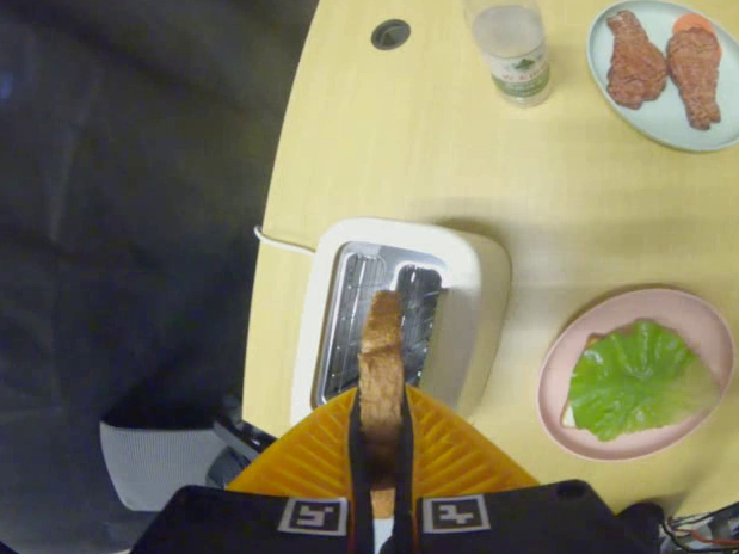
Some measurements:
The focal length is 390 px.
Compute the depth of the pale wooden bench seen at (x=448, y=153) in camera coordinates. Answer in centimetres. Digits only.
41.3
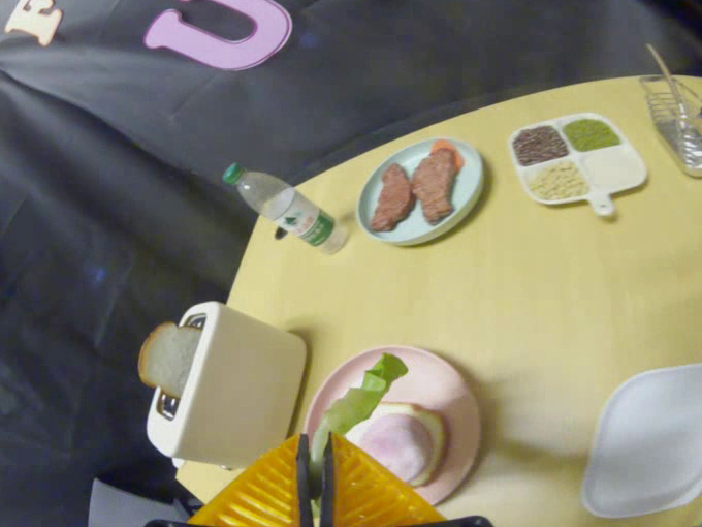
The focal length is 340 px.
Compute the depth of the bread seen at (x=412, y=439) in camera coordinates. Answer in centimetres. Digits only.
26.1
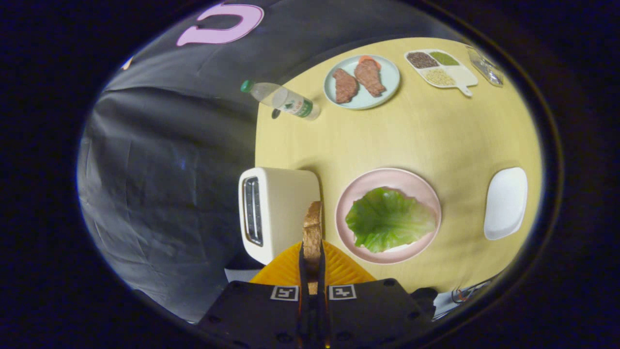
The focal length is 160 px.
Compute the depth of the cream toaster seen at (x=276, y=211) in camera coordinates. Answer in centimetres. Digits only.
27.4
